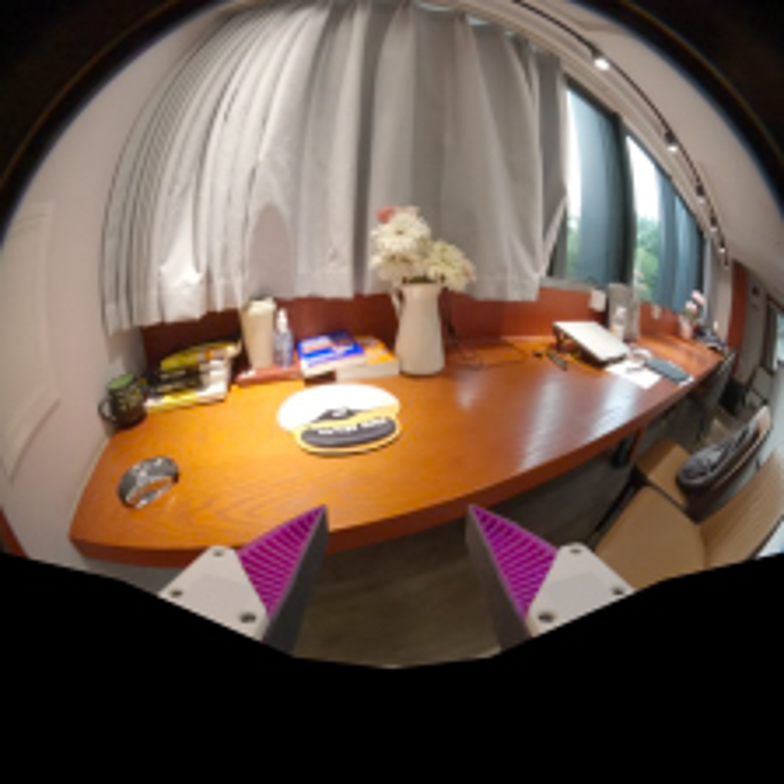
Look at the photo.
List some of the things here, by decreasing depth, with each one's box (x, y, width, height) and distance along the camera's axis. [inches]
1. laptop: [553, 322, 77, 42], 36.6 in
2. book: [336, 336, 63, 46], 28.2 in
3. white flower vase: [392, 284, 52, 90], 28.1 in
4. book: [298, 329, 66, 49], 28.1 in
5. book: [234, 350, 67, 38], 26.9 in
6. clear plastic bottle: [273, 308, 21, 60], 26.5 in
7. white flower: [427, 242, 49, 48], 23.5 in
8. book: [144, 360, 87, 36], 23.5 in
9. book: [144, 378, 84, 35], 23.4 in
10. white flower: [371, 210, 59, 46], 22.3 in

